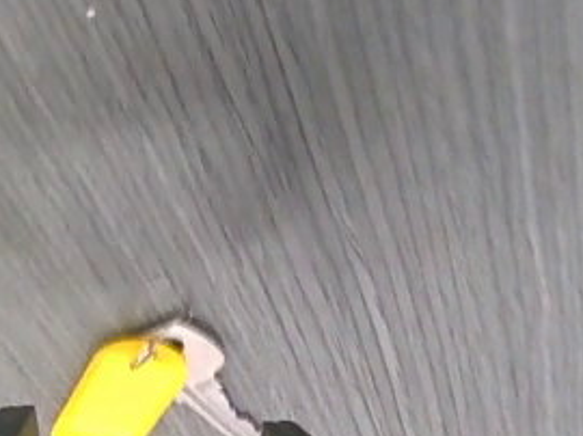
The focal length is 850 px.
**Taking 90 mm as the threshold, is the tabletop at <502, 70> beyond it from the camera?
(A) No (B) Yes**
(B)

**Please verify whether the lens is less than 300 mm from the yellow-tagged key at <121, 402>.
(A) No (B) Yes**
(B)

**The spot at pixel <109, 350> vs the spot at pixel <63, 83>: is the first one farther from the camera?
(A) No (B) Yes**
(B)

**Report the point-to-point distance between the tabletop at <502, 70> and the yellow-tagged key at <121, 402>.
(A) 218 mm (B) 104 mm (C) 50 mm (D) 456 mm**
(B)

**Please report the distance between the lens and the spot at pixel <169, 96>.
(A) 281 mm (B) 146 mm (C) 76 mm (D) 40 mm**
(B)

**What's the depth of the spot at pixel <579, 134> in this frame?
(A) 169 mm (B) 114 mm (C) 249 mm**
(A)

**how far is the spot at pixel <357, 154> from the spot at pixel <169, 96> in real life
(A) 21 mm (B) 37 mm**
(B)

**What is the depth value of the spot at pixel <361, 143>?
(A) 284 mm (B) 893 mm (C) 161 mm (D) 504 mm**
(C)

